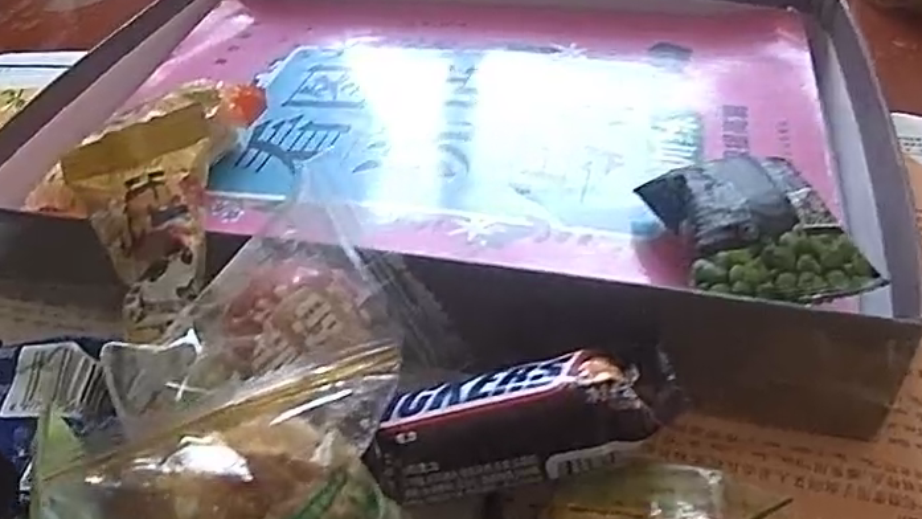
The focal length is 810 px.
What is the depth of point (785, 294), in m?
0.176
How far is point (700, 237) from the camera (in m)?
0.184
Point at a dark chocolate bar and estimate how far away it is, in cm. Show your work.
Position in the image: (570, 413)
Endpoints: (509, 368), (536, 482)
Apparent size = √((536 − 509)² + (482 − 368)²) = 117 px
True size ≈ 2.4 cm
Distance = focal length × true size / apparent size = 810 × 2.4 / 117 = 16.6 cm
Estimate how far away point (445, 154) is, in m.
0.271
